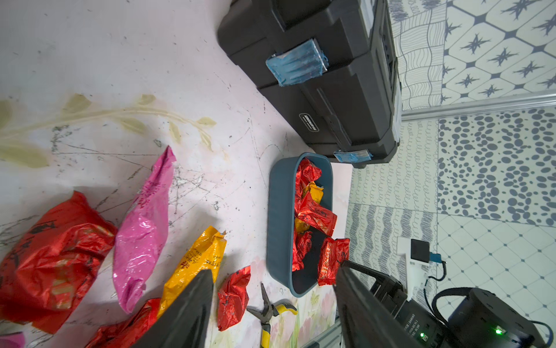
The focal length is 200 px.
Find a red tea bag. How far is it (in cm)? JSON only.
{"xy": [334, 250], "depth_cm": 38.5}
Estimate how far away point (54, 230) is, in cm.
14.4
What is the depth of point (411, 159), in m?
0.727
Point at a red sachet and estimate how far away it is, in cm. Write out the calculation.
Position in the image: (232, 294)
Opposite edges: (218, 297), (248, 299)
Size in pixels = √((248 - 218)² + (299 - 297)²) = 30 px
Actual size ≈ 4.2 cm
Depth = focal length × actual size / size in pixels = 200 × 4.2 / 30 = 28.0 cm
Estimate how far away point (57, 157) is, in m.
0.164
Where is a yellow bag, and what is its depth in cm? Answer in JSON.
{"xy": [203, 256], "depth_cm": 23.1}
